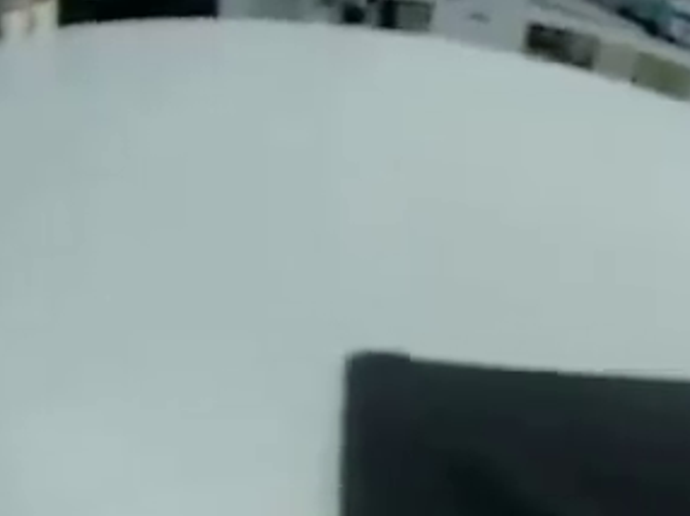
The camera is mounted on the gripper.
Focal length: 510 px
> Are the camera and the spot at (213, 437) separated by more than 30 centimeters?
No.
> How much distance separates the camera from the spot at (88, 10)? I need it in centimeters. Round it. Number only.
223
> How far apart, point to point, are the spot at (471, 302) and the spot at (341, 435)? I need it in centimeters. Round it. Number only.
9
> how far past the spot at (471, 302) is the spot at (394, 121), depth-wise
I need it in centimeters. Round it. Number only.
21
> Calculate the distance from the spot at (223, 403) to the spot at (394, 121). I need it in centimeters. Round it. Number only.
32
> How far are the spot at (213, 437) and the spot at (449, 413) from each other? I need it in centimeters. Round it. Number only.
8
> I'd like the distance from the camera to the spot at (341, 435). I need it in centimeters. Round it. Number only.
16
